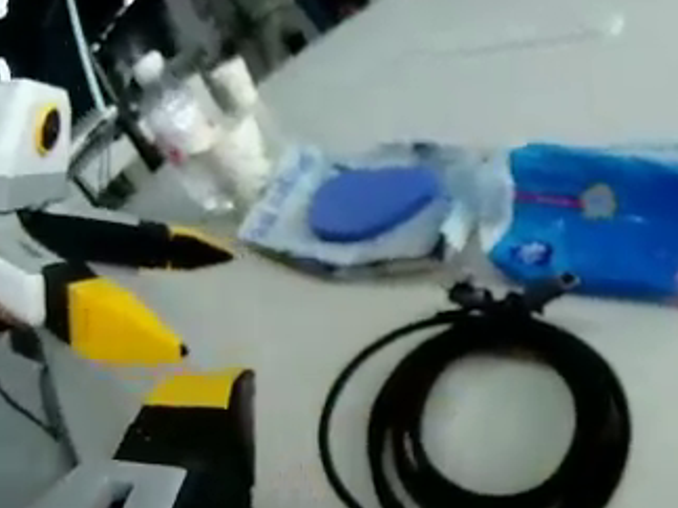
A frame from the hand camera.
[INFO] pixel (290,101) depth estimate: 26.5 inches
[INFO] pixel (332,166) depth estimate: 14.7 inches
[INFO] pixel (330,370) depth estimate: 9.1 inches
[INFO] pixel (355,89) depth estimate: 21.8 inches
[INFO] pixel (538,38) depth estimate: 16.0 inches
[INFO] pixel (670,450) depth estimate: 4.4 inches
